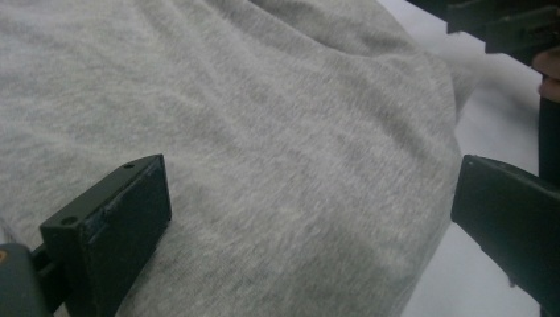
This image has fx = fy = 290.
Range to the point at (439,301)? Give it in centimeters. -> Close to 13.1 cm.
Range to the point at (247,94)? Give it in centimeters. -> Close to 18.3 cm.
Range to the point at (531,205)? Give it in centimeters. -> Close to 7.4 cm.
